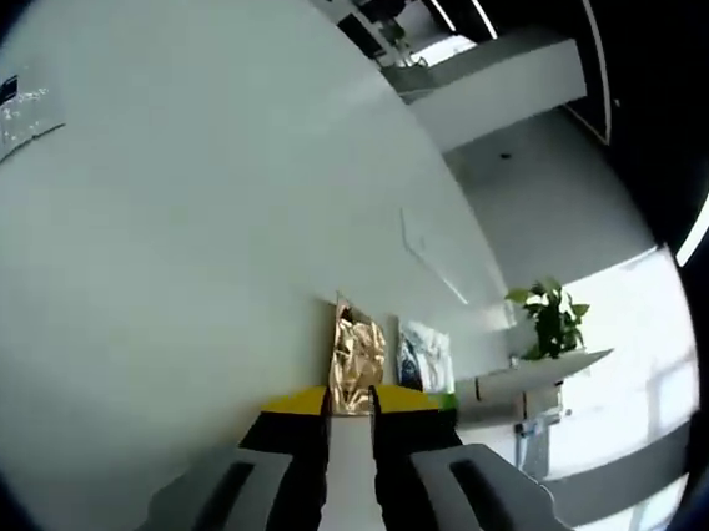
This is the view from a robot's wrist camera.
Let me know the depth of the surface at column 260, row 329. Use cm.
about 11.0 centimeters

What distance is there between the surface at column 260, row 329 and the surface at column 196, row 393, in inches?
about 1.6 inches

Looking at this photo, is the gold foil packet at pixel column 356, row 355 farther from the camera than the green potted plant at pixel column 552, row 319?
no

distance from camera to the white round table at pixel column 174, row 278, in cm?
about 8.4 centimeters

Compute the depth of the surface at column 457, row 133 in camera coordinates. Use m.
about 2.331 meters

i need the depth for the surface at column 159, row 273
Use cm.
about 7.9 centimeters

